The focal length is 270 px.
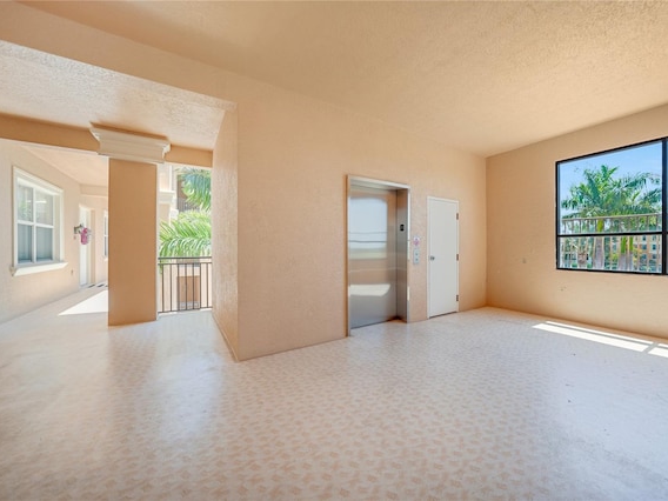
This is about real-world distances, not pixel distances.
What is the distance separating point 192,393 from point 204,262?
4257 millimetres

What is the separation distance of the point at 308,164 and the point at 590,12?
281 cm

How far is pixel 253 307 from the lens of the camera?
121 inches

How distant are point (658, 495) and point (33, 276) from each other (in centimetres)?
836

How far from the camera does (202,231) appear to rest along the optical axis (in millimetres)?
7139

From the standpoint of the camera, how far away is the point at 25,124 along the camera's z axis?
4106 millimetres

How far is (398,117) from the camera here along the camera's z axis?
386 centimetres

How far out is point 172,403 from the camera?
7.31 feet

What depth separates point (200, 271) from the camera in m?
5.97

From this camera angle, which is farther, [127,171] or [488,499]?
[127,171]

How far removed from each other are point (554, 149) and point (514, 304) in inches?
110

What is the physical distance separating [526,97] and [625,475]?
3694mm

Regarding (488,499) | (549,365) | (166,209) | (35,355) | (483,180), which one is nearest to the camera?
(488,499)

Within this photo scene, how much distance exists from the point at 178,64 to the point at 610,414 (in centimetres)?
470

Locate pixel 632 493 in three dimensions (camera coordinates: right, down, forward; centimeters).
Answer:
(147, 120, 126)

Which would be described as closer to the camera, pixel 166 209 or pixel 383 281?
pixel 383 281

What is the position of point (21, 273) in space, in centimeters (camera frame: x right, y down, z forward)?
(-529, 39, 504)

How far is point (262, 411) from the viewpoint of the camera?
2.10 meters

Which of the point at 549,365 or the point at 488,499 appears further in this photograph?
the point at 549,365

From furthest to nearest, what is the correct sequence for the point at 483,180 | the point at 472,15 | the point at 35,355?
the point at 483,180
the point at 35,355
the point at 472,15

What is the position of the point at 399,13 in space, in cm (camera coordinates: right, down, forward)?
(52, -186, 213)

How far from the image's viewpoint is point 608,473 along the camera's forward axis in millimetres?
1384

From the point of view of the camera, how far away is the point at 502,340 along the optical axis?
3437mm
